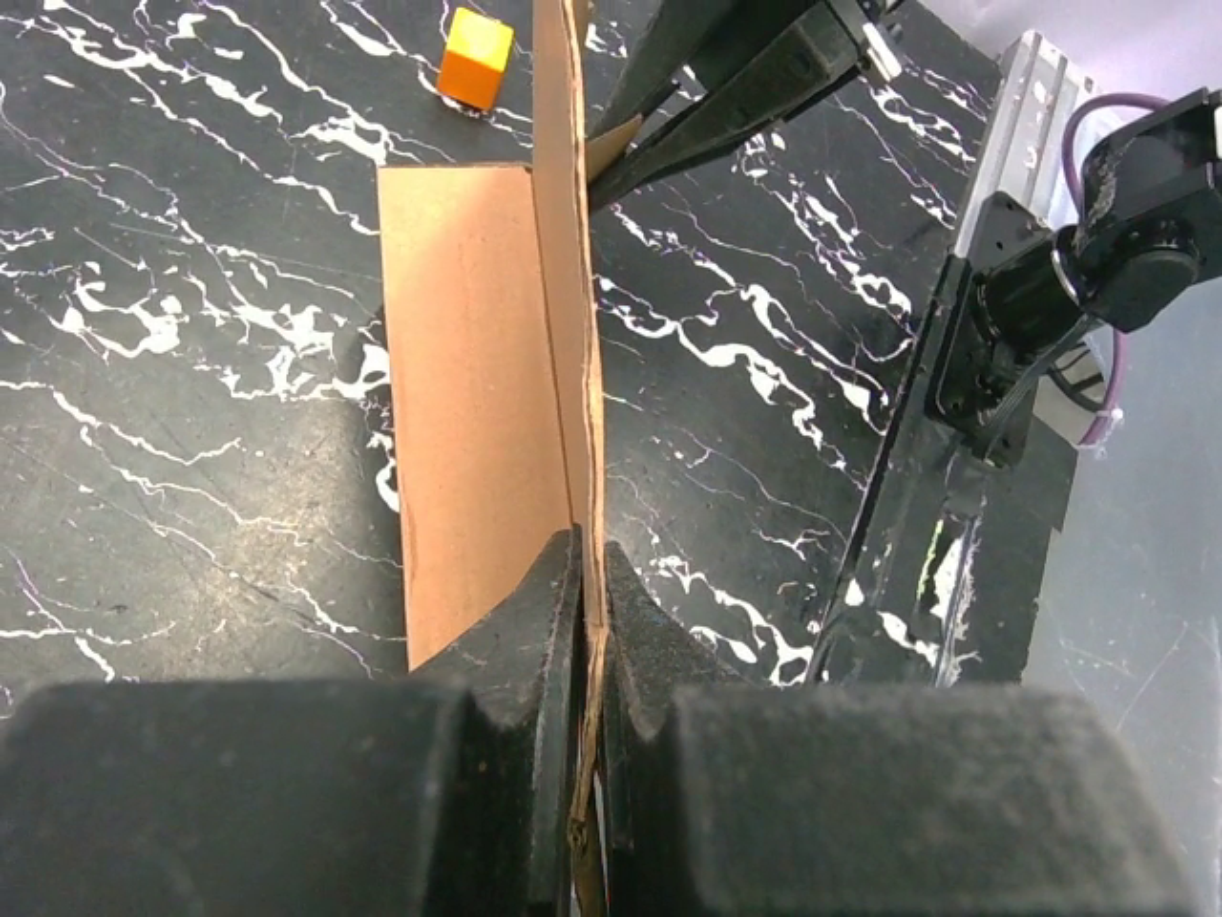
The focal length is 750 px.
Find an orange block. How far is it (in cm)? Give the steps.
Position in the image: (482, 42)
Opposite edges: (445, 49), (504, 69)
Span in pixels = √((504 − 445)² + (69 − 49)²) = 62 px
Physical span ≈ 2.9 cm
Distance from the camera = focal length × physical span / span in pixels = 750 × 2.9 / 62 = 35.1 cm
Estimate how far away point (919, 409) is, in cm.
43.5
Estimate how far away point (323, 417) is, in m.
0.304
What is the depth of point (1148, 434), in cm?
50.9
